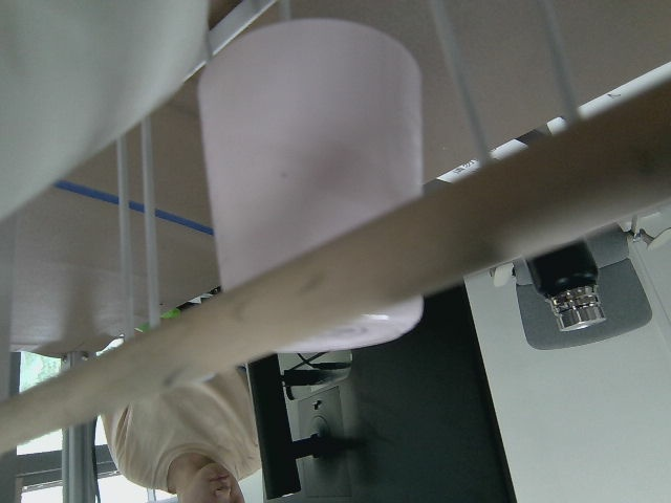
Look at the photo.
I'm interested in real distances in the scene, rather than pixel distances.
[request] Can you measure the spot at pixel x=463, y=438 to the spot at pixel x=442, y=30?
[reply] 322 millimeters
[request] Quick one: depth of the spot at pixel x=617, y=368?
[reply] 1990 millimeters
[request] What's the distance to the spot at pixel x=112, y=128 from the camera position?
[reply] 95 millimeters
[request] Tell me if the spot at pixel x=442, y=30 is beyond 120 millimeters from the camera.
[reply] yes
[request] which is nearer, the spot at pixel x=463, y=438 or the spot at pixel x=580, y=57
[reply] the spot at pixel x=580, y=57
